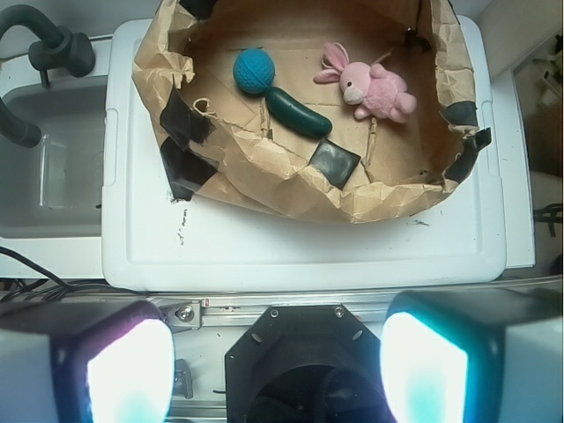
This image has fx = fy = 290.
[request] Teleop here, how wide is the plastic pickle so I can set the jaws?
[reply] 2.6 cm
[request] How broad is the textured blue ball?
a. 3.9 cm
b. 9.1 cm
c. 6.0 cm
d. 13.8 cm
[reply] a
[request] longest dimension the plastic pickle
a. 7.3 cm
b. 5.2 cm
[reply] a
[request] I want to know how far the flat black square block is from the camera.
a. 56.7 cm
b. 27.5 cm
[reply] b
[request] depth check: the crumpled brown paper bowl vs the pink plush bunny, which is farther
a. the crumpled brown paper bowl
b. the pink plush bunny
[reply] b
